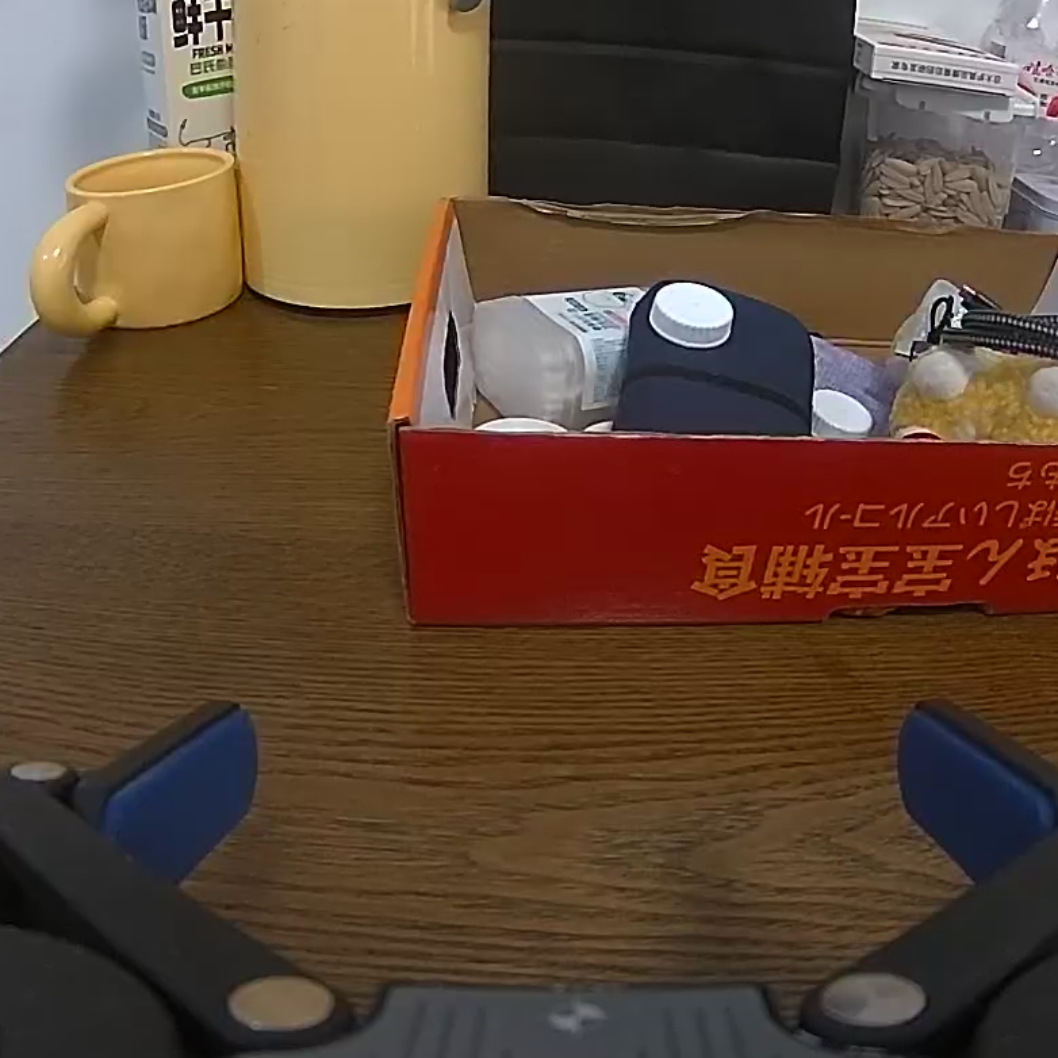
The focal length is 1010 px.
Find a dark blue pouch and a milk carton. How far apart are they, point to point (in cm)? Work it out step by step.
Dark blue pouch: pixel (716, 383), depth: about 34.7 cm
Milk carton: pixel (188, 11), depth: about 51.6 cm
Difference across the image: about 36.1 cm
Depth difference = 51.6 - 34.7 = 16.9 cm
Straight-line distance = sqrt(difference across the image^2 + depth difference^2) = sqrt(36.1^2 + 16.9^2) = 39.9 cm
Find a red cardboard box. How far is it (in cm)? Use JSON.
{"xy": [804, 545], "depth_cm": 29.7}
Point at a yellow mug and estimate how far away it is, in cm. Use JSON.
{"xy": [141, 241], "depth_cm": 47.2}
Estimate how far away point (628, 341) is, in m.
0.37
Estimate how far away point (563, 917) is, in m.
0.22
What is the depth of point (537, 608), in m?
0.30
